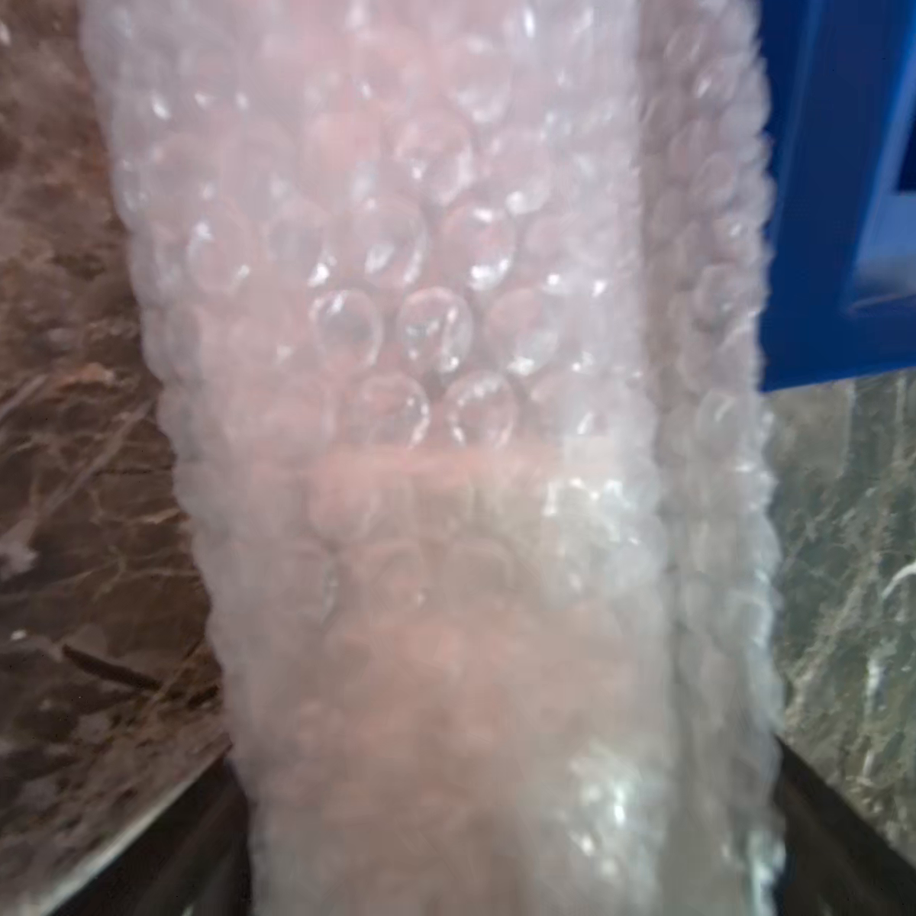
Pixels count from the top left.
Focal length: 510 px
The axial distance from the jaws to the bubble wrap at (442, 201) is 7 mm.
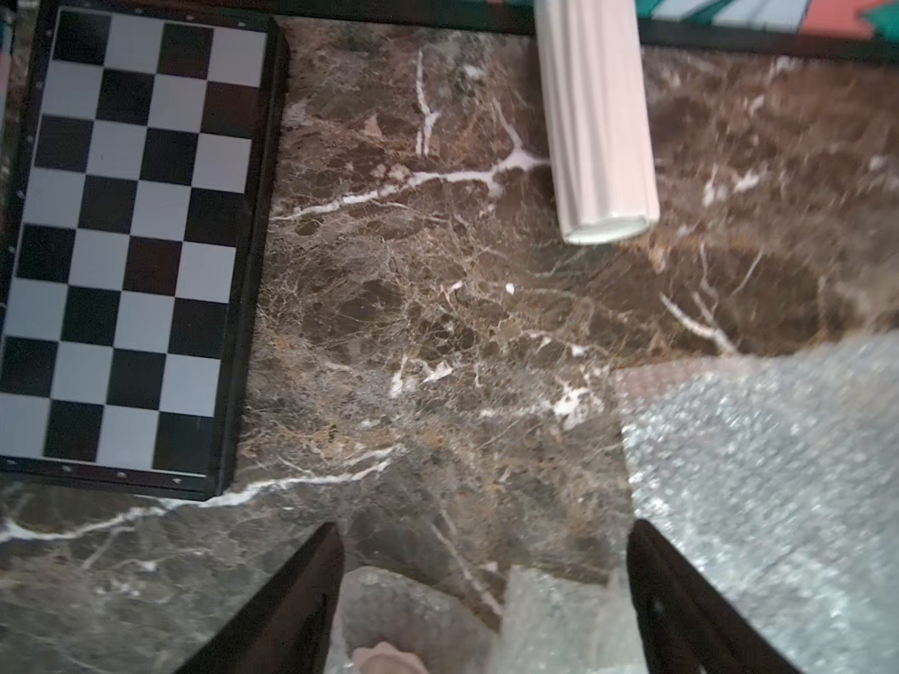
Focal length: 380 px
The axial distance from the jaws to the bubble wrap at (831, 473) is 124 mm.
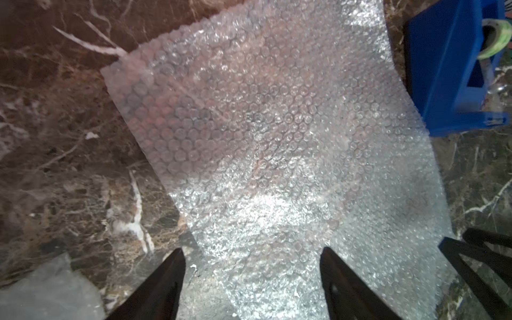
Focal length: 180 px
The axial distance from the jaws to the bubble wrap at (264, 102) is 126 mm.
